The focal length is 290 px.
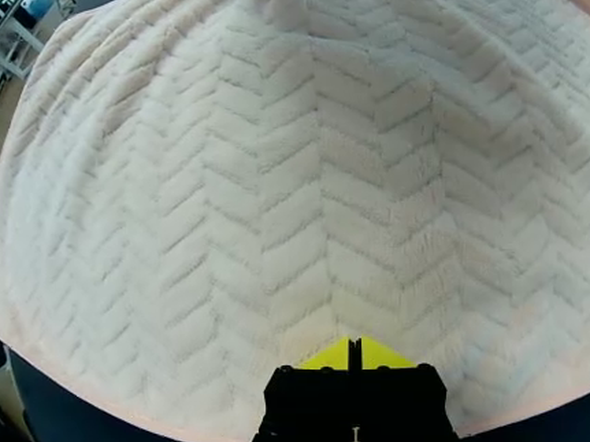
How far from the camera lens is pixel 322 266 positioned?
0.110 meters

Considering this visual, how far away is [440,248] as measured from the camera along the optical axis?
0.342 feet

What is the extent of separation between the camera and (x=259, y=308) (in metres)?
0.112

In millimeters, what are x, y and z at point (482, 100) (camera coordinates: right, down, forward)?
(87, -60, 109)

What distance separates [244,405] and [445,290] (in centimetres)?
9.8

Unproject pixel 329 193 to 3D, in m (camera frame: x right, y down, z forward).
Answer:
(0.013, -0.011, 0.114)

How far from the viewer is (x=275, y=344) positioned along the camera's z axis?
0.109m

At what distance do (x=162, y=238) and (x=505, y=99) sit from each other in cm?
17.8

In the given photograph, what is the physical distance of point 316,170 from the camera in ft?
0.382

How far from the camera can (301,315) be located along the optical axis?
4.28 inches

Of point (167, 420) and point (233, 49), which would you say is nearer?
point (167, 420)

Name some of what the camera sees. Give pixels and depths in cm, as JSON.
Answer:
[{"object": "towel", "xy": [341, 160], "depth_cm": 11.5}]

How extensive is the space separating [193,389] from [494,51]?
0.230m

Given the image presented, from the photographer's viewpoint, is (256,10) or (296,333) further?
(256,10)

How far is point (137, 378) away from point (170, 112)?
0.133 metres

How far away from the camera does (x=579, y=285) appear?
88 mm

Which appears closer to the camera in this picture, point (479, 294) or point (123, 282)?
point (479, 294)

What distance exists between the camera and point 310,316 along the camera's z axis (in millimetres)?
108
